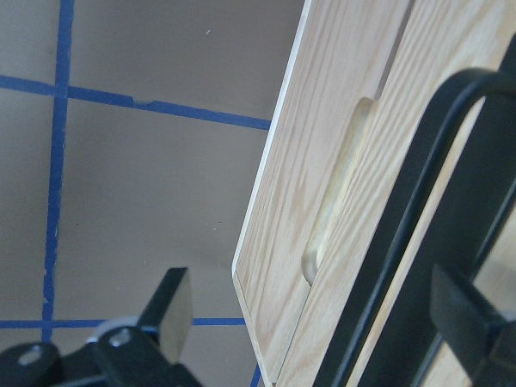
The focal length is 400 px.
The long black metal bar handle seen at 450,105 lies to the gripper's right.
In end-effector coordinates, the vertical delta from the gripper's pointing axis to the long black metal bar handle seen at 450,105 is 6.7 cm up.
